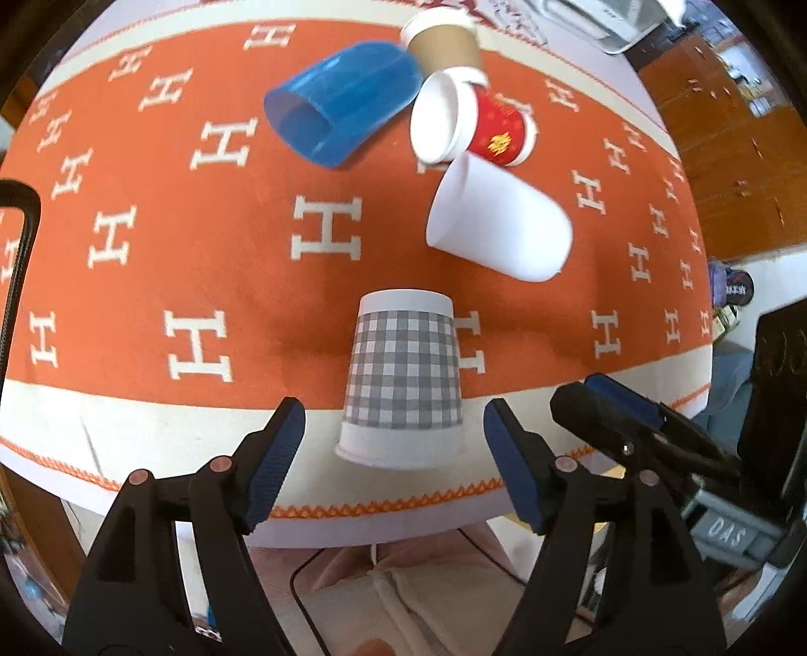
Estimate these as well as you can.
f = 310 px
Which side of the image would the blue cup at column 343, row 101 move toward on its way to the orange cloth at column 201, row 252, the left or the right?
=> left
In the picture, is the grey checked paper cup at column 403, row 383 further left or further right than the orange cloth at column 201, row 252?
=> right
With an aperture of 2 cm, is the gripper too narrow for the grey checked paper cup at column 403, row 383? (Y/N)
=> Y
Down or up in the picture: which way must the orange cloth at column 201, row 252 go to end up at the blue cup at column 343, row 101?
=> up
